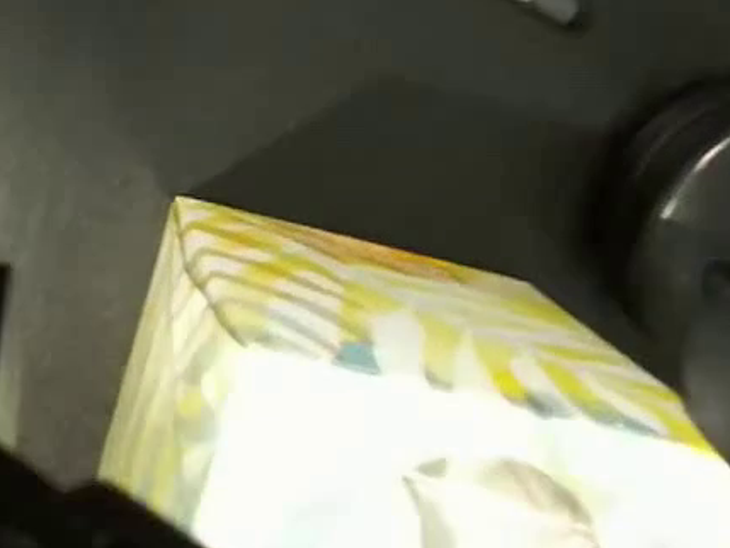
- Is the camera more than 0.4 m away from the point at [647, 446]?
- no
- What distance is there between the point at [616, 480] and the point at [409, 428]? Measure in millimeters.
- 43 mm
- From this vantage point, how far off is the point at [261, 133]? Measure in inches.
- 14.4 in
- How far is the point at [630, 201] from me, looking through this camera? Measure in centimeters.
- 37.1 cm
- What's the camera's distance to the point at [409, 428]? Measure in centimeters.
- 25.1 cm
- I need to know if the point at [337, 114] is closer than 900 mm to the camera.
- yes
